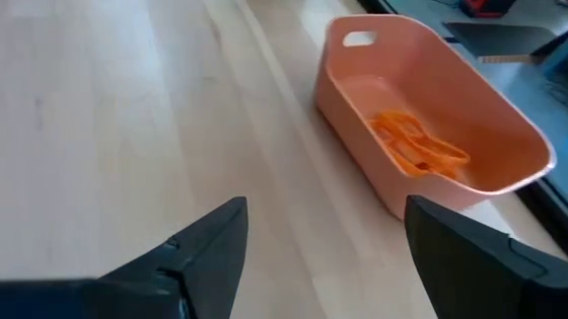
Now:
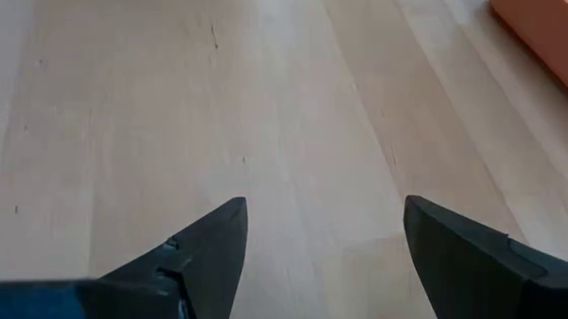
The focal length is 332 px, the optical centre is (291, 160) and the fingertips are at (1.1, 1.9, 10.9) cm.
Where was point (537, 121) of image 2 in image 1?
[343, 203]
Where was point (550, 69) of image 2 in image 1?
[355, 160]
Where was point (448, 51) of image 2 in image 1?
[279, 139]
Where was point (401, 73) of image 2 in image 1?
[234, 159]
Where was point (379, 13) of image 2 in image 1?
[222, 101]
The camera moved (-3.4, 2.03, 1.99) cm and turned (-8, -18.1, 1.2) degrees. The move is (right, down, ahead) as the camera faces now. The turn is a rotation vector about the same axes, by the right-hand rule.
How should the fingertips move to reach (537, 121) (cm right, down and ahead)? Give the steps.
Match in image 1: (343, 203)
Lens distortion: small
With the camera's turn undone = (343, 203) rotated by (8, 18.1, -1.2) degrees = (460, 156)
Parallax in x = 460 - 537 = -77 px
Pixels from centre = 460 - 291 = 169 px
Depth = (focal length · move right - pixels from centre · move ahead) / parallax = (332 · (-3.4) - 169 · 1.99) / (-77) = (-1128.8 - 336.31) / (-77) = -1465.11 / (-77) = 19.0 cm
Right of the camera ≈ 14.2 cm
Down from the camera ≈ -2.3 cm
From the fingertips = (right, down, depth) - fingertips = (14.2, -2.3, 19.0) - (1.1, 1.9, 10.9) = (13.1, -4.2, 8.1) cm
Would the fingertips close on that exact spot? no
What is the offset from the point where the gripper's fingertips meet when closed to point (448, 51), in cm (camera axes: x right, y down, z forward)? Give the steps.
Match in image 1: (279, 139)
Lens distortion: small
With the camera's turn undone = (279, 139) rotated by (8, 18.1, -1.2) degrees = (386, 89)
Parallax in x = 386 - 448 = -62 px
Pixels from centre = 386 - 291 = 95 px
Depth = (focal length · move right - pixels from centre · move ahead) / parallax = (332 · (-3.4) - 95 · 1.99) / (-62) = (-1128.8 - 189.05) / (-62) = -1317.85 / (-62) = 21.3 cm
Right of the camera ≈ 10.2 cm
Down from the camera ≈ -7.1 cm
From the fingertips = (right, down, depth) - fingertips = (10.2, -7.1, 21.3) - (1.1, 1.9, 10.9) = (9.1, -9.0, 10.4) cm
Would the fingertips close on that exact spot? no
